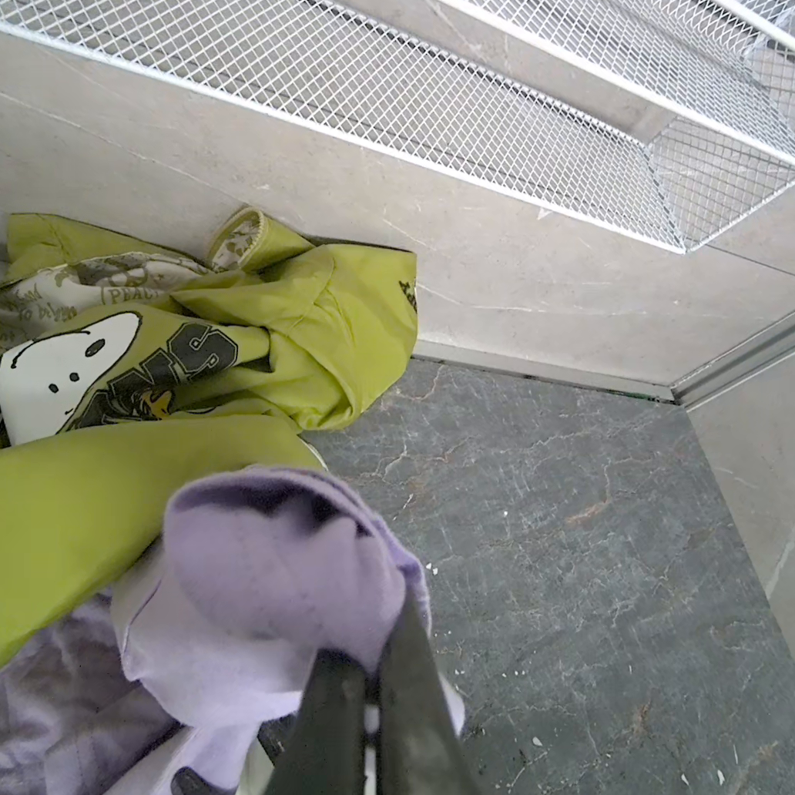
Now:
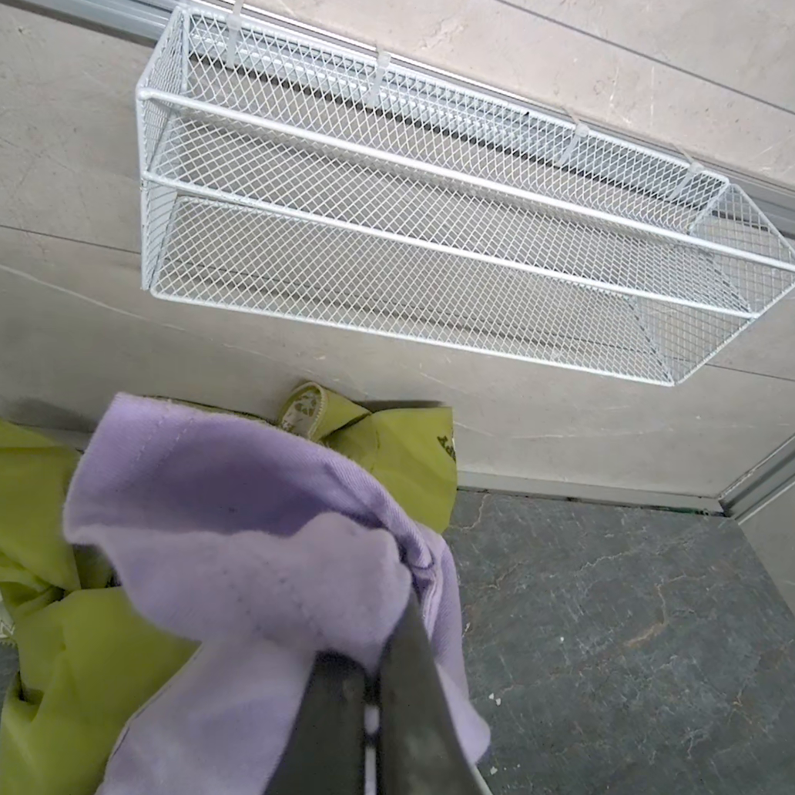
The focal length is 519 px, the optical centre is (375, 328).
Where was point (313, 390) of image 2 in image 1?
[251, 221]
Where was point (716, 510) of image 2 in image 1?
[667, 398]
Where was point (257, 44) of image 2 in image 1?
out of view
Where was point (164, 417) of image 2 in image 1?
moved
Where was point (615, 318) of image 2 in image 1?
[627, 167]
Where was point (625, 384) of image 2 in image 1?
[611, 257]
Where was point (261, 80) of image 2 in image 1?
out of view
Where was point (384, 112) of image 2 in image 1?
out of view
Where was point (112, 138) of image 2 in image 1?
out of view
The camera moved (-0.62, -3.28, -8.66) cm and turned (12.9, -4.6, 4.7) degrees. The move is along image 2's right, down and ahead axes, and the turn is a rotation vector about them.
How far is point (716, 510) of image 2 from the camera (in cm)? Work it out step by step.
Match in image 1: (667, 398)
Lens distortion: small, but non-square pixels can throw off triangulation
Estimated depth ≈ 79.4 cm
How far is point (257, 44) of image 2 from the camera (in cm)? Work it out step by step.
Match in image 1: out of view, so can't triangulate
Estimated depth ≈ 33.1 cm
